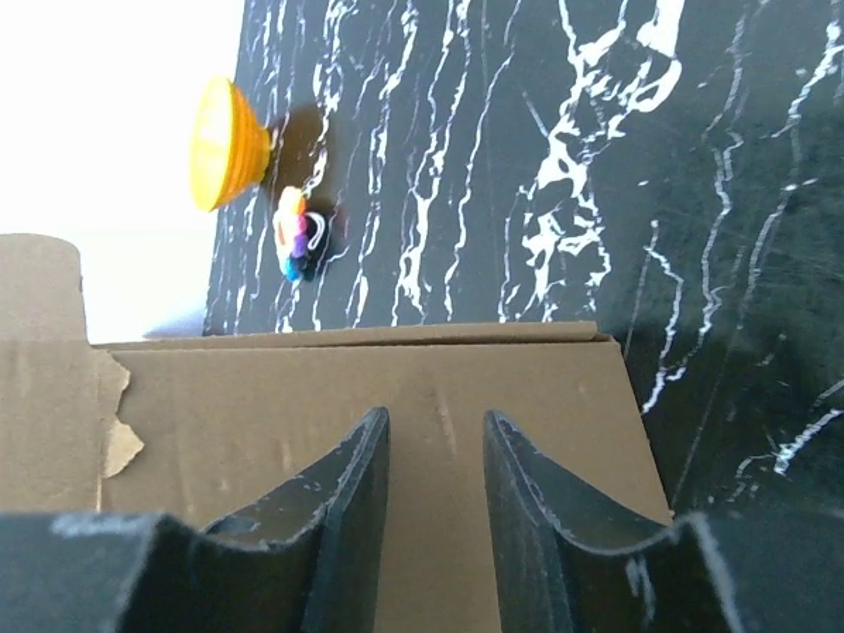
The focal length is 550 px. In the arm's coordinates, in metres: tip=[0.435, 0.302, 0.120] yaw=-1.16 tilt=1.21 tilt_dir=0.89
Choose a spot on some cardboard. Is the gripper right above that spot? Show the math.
Cardboard: pixel (230, 413)
Spot straight below the gripper: (629, 412)
Error right in the picture ≈ -0.032 m
Error up in the picture ≈ 0.001 m
Picture right, in the arm's axes = (cos(yaw), sin(yaw)) = (cos(-1.16), sin(-1.16)) = (0.399, -0.917)
Picture up, in the arm's axes = (-sin(yaw), cos(yaw)) = (0.917, 0.399)
Move = error right × picture right + error up × picture up = -0.032 × (0.399, -0.917) + 0.001 × (0.917, 0.399) = (-0.012, 0.030) m
Target = tip + move = (0.435, 0.302) + (-0.012, 0.030) = (0.423, 0.332) m
Length of the move = √((-0.012)² + 0.030²) = 0.032 m
Lined up (within 0.02 m)? 0.032 ≥ 0.02, so no
